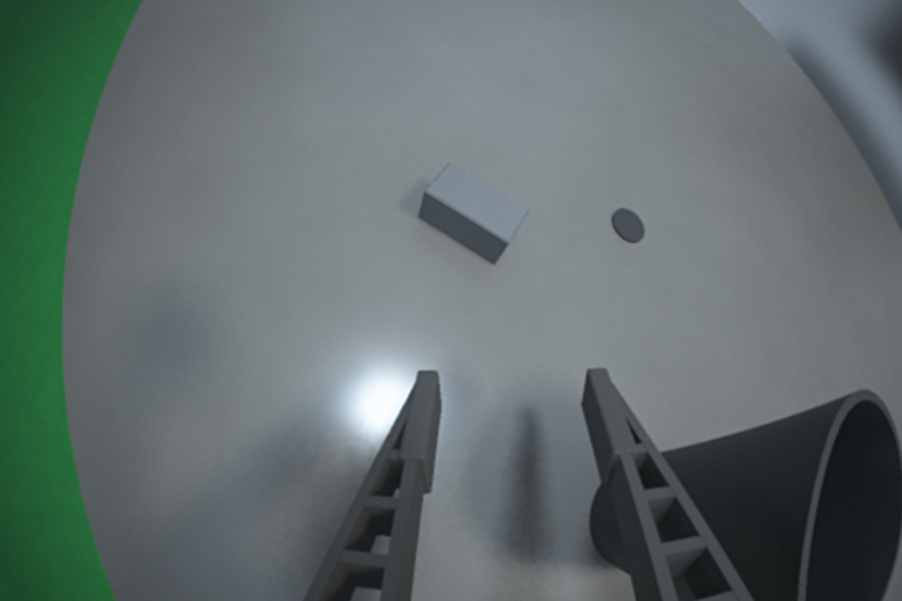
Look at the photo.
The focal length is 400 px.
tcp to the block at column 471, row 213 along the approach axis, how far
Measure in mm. 70 millimeters
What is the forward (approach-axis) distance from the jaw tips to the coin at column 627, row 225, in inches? 5 inches
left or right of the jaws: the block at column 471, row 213 Left
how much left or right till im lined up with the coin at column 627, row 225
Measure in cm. 7 centimeters right
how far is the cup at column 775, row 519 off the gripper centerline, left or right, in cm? 5 centimeters right
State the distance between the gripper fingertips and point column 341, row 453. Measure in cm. 7 centimeters
